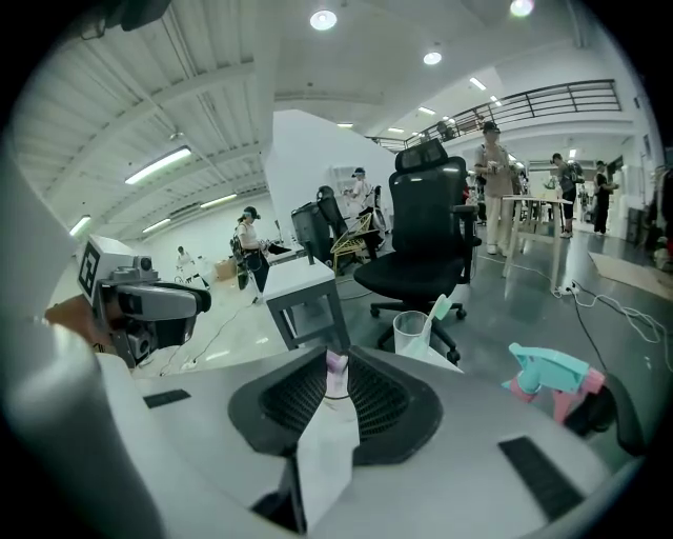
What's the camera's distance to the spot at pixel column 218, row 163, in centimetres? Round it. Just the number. 224
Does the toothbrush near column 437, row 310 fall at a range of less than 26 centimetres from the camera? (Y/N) Y
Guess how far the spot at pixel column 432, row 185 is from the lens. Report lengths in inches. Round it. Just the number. 31
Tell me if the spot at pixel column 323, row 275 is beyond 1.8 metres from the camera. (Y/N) N
